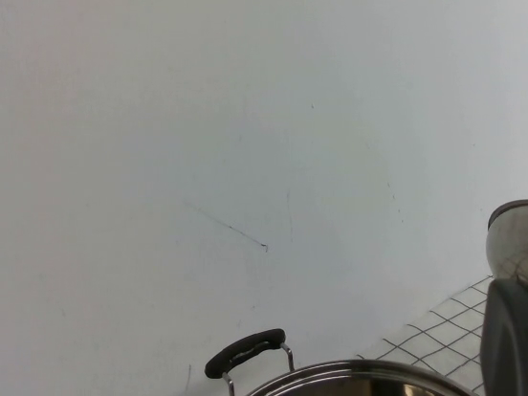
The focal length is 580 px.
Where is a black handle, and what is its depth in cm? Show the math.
Location: (252, 345)
Opposite edges: (205, 371), (283, 332)
Span in pixels = sqrt((283 - 205)^2 + (371 - 332)^2) = 87 px
Real span: about 8.2 cm
Depth = focal length * real span / span in pixels = 580 * 8.2 / 87 = 54.7 cm
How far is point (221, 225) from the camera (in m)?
0.61
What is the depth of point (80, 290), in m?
0.54
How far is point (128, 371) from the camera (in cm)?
58.7
